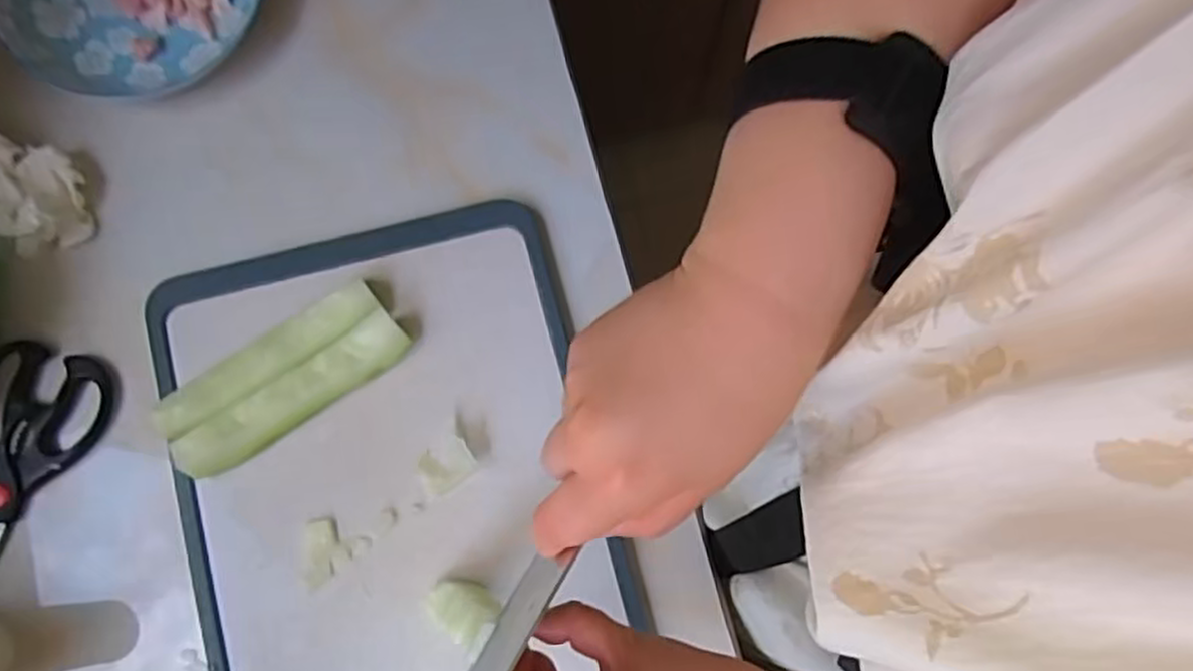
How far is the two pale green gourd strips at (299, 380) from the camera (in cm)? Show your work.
Edge pixels: (169, 453), (390, 311)
Real size ≈ 17.9 cm
Apparent size = √((390 − 169)² + (453 − 311)²) = 263 px
Focal length ≈ 750 px
Depth = focal length × real size / apparent size = 750 × 17.9 / 263 = 51.0 cm
